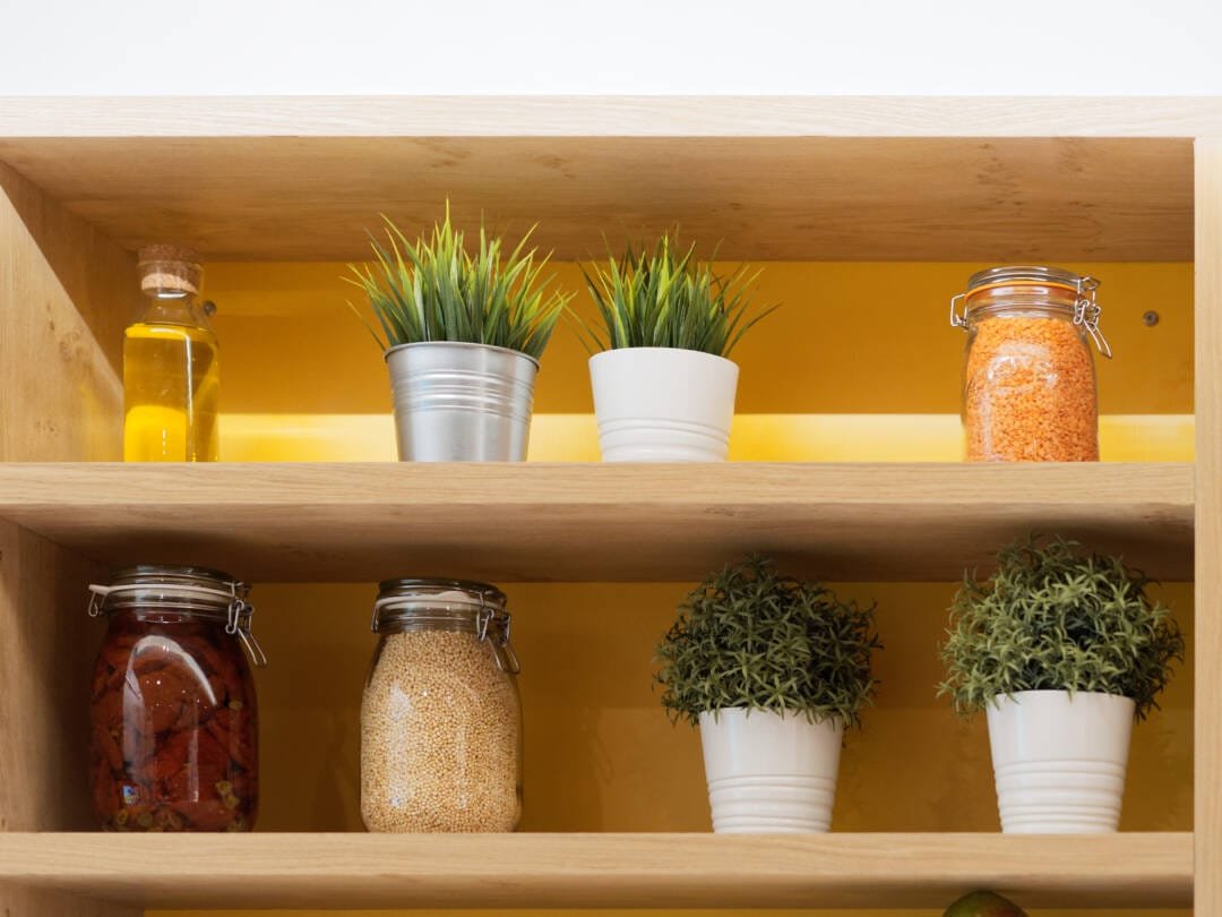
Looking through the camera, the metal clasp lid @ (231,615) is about 173.9 centimetres away.
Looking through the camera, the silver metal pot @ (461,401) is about 167.3 centimetres away.
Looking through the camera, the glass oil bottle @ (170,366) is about 179.7 centimetres away.
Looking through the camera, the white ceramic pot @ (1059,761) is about 163.0 centimetres away.
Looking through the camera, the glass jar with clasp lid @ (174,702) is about 167.4 centimetres away.
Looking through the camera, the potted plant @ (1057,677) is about 163.2 centimetres away.
